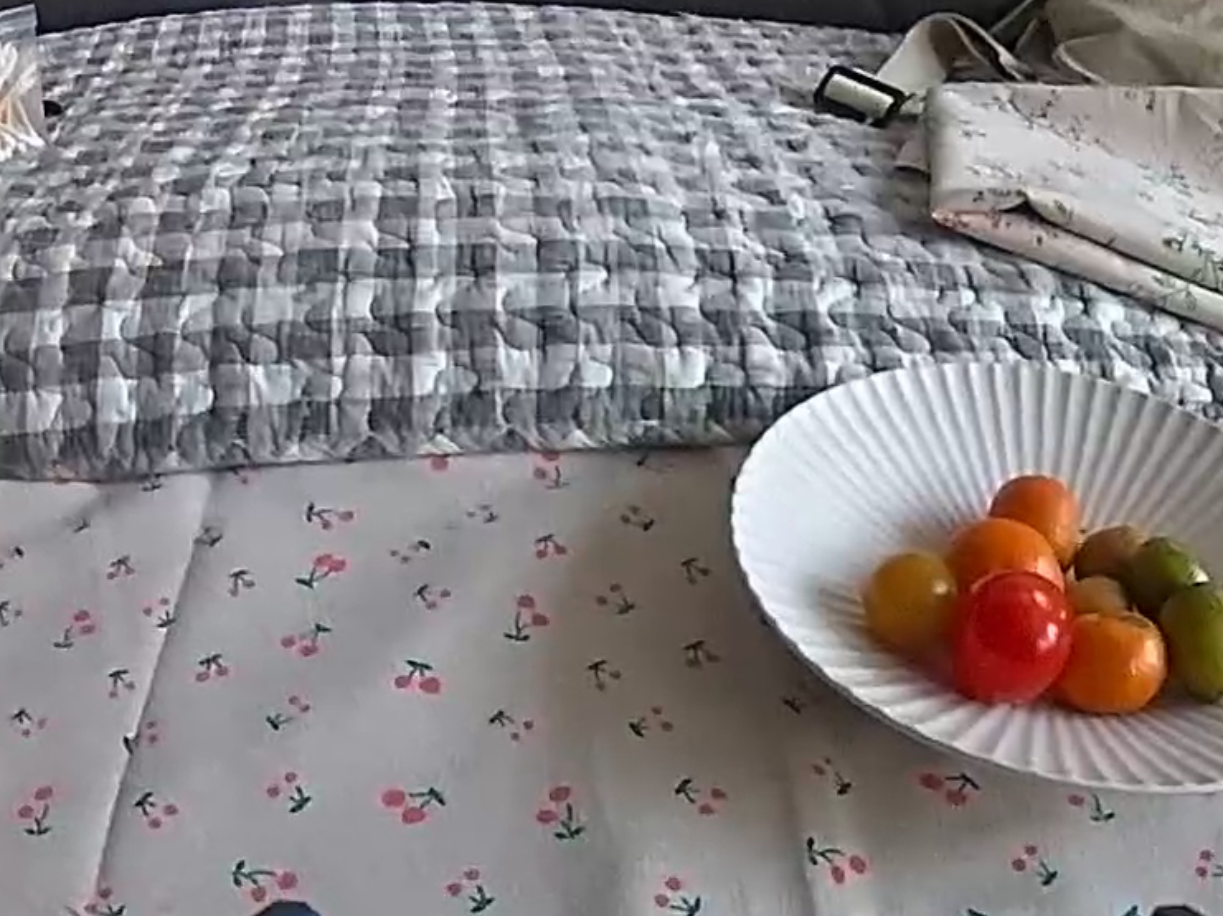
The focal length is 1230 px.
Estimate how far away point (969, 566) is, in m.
0.371
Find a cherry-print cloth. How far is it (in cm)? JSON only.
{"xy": [499, 839], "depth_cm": 32.6}
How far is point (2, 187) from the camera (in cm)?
48.9
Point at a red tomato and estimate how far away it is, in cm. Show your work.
Position in the image: (1010, 634)
Opposite edges: (1009, 570), (1009, 703)
Span in pixels = 703 − 570 = 133 px
Actual span ≈ 3.8 cm
Distance from the camera = focal length × actual span ÷ span in pixels = 1230 × 3.8 ÷ 133 = 35.1 cm
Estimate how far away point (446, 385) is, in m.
0.442
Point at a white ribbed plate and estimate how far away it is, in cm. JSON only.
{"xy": [864, 459], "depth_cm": 42.7}
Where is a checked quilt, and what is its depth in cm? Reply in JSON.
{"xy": [418, 263], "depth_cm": 45.4}
